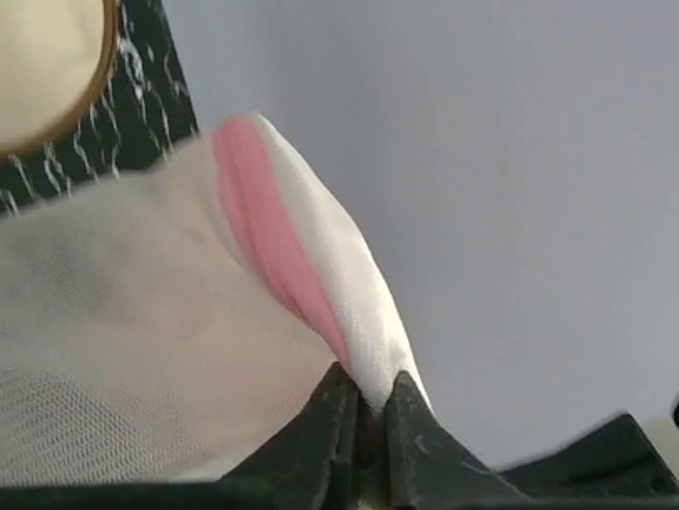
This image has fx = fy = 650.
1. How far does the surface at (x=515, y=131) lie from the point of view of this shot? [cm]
60.0 cm.
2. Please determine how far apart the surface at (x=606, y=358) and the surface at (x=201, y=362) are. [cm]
59.9 cm.
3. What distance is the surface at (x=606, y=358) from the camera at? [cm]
67.2 cm.
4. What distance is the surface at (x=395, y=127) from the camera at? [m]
0.643 m.
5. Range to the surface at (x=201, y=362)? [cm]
17.3 cm.
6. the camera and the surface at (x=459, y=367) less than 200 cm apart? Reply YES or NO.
YES.
